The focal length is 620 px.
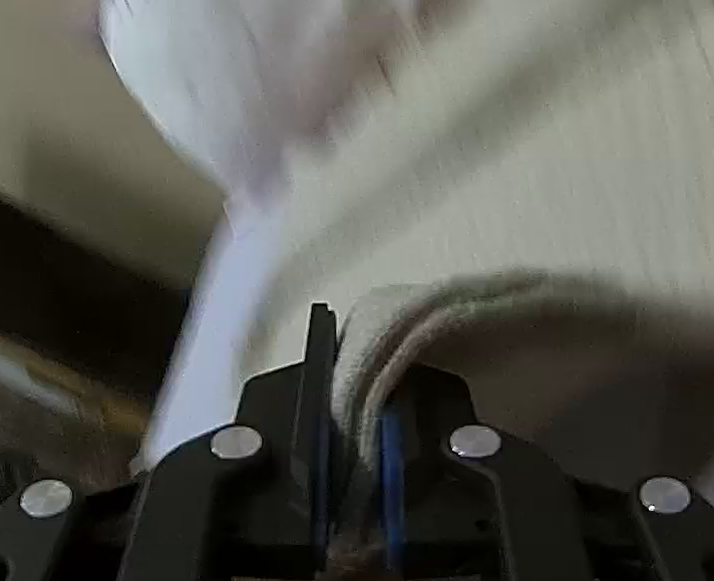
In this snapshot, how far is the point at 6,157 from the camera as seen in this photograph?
123.8 centimetres

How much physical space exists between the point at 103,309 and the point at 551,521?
144.9cm

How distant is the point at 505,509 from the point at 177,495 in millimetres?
41

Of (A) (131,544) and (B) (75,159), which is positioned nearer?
(A) (131,544)

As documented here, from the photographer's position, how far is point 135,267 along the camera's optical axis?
1179 millimetres

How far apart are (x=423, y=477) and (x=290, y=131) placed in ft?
1.917

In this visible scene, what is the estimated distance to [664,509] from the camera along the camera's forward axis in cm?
7.2

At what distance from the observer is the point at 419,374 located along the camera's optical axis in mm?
102

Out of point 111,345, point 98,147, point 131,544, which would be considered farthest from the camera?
point 111,345

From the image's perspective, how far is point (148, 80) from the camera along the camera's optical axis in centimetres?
68.9

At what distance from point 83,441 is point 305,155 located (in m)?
3.140

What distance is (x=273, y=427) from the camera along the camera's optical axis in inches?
3.72

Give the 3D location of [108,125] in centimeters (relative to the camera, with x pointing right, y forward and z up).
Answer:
(-46.2, 106.0, 29.2)

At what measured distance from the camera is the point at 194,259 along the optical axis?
1.420 m

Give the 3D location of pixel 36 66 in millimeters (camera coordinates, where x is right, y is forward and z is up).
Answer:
(-570, 941, 374)

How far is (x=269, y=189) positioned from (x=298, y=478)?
0.674 metres

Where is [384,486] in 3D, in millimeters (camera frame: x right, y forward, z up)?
(4, 84, -27)

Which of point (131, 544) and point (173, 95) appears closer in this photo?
point (131, 544)

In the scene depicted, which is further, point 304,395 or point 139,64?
point 139,64

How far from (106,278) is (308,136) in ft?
2.564

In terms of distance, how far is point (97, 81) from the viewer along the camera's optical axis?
953mm

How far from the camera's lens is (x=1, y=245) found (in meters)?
1.237

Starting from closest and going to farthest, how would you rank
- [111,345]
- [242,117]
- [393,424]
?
[393,424], [242,117], [111,345]
